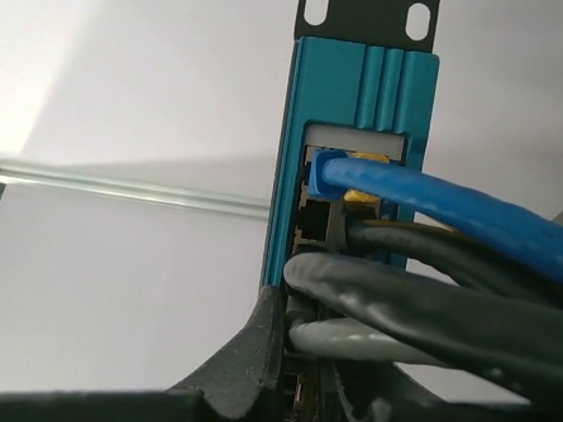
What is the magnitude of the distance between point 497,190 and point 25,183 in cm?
77.9

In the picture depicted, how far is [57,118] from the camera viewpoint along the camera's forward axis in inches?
27.05

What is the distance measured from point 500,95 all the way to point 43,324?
2.496 feet

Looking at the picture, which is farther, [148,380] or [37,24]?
[148,380]

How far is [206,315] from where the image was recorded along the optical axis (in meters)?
0.809

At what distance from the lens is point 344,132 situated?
0.154 metres

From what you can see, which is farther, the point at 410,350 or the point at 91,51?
the point at 91,51

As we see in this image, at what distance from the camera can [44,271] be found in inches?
33.67

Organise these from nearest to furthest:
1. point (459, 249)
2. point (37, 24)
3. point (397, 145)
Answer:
point (459, 249) → point (397, 145) → point (37, 24)

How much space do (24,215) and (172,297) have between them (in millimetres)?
305

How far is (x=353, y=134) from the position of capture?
0.504ft

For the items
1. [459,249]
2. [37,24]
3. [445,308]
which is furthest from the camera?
[37,24]

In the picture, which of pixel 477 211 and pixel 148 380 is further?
pixel 148 380

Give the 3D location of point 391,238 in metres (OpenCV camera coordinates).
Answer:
(0.024, 0.006, 0.107)

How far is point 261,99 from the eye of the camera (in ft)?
1.790

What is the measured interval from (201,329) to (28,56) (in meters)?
0.457

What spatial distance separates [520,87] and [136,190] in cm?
62.3

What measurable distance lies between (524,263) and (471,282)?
0.010 meters

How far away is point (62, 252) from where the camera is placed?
86.2 centimetres

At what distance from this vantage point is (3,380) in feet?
2.652

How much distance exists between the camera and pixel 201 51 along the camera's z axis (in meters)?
0.489

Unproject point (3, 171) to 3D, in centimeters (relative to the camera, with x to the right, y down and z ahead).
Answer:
(-47.2, -6.7, 87.8)

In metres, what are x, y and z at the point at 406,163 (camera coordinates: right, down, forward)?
(0.039, -0.015, 0.152)
